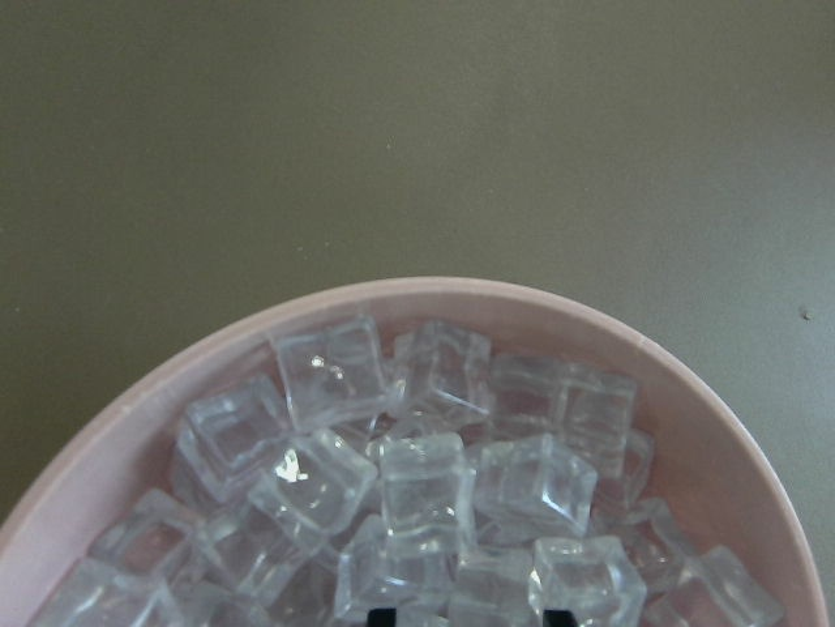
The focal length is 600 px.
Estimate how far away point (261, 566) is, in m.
0.162
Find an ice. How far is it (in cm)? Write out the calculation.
Location: (587, 578)
Opposite edges: (530, 581), (641, 581)
Size in pixels = 641 − 530 = 111 px
Actual size ≈ 2.9 cm
Depth = focal length × actual size / size in pixels = 600 × 2.9 / 111 = 15.7 cm
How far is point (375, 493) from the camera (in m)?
0.160
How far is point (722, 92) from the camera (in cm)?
27.8
